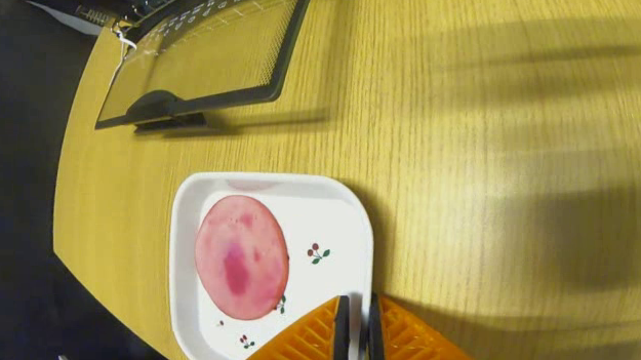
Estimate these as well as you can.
camera depth of pixel 535,160 - 11.2cm
closest between pixel 228,283 and pixel 574,229 - pixel 574,229
line length pixel 574,229 to pixel 143,321 - 35.7cm
pixel 146,264 z distance from camera - 26.5cm
deeper object, pixel 337,122 vs pixel 143,321 - pixel 143,321
distance from pixel 146,264 to pixel 228,283 - 13.9cm
estimated depth of pixel 269,155 - 19.2cm
